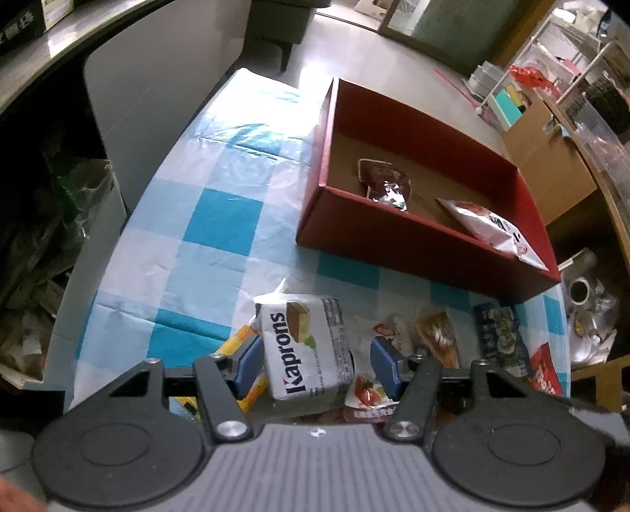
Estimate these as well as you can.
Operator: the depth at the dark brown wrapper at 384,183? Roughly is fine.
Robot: 28 cm
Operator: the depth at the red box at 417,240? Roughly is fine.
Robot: 21 cm
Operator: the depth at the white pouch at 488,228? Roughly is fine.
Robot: 26 cm
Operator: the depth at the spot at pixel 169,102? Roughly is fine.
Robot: 36 cm
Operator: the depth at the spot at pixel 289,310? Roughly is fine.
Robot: 19 cm
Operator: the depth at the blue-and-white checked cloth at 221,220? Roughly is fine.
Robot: 23 cm
